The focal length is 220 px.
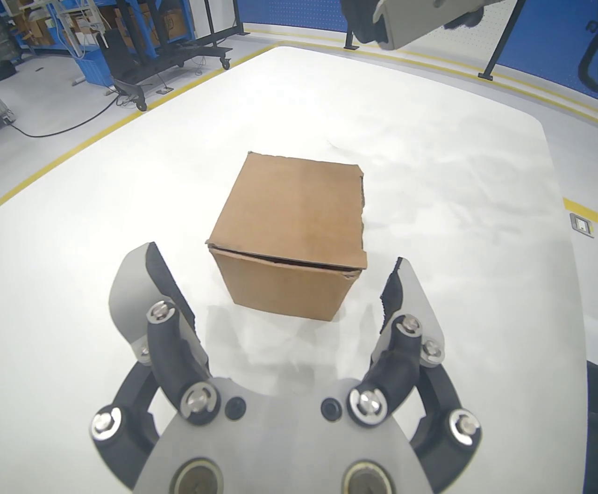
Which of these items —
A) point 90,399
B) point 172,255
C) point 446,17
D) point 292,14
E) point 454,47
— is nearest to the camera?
point 446,17

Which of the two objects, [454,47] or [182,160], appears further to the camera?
[454,47]

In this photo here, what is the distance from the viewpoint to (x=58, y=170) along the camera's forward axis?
270 mm

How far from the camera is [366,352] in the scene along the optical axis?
0.520 feet

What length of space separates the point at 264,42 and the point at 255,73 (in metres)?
3.094

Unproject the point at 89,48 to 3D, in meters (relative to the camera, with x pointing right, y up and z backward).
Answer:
(-1.839, 1.897, -1.852)

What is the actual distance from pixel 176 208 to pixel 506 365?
1.044 ft

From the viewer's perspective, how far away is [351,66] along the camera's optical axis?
464mm

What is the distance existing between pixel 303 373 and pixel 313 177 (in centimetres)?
12.9

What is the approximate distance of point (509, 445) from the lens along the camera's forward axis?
0.127 meters

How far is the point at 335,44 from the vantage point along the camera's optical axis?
2469 millimetres

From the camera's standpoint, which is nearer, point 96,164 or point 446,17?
point 446,17

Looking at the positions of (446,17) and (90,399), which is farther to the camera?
(90,399)

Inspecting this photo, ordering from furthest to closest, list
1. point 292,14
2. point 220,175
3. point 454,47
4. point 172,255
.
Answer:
1. point 292,14
2. point 454,47
3. point 220,175
4. point 172,255

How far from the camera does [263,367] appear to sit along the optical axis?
15.1 cm

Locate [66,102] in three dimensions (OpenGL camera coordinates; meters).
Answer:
(-2.042, 1.384, -1.873)

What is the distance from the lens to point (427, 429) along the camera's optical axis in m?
0.065

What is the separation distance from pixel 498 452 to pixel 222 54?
2.799 m

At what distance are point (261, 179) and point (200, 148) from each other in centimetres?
20.5

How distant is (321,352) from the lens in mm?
158

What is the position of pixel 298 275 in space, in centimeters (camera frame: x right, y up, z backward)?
(0.6, -1.3, -11.6)

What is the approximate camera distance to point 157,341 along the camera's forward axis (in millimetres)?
71

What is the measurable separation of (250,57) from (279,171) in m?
2.984
